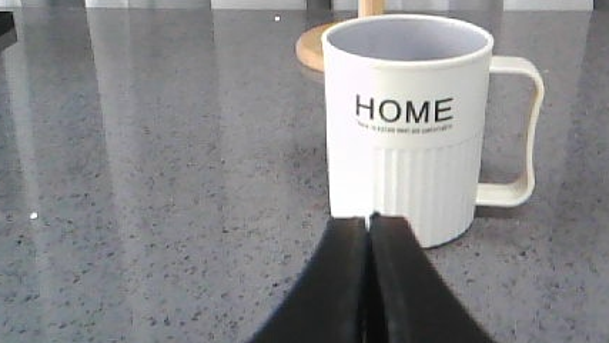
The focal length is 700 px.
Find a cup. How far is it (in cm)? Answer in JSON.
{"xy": [405, 75], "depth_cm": 30.2}
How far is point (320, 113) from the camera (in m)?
0.495
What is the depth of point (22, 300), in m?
0.307
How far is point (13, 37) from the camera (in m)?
0.655
